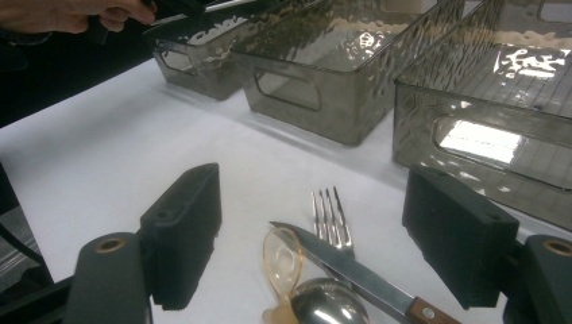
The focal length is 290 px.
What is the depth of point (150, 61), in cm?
55.2
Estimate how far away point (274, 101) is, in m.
0.310
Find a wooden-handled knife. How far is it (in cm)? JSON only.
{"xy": [351, 266], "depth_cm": 18.3}
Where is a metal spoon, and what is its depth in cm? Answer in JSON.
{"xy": [324, 307], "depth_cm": 16.8}
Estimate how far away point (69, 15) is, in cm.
33.4
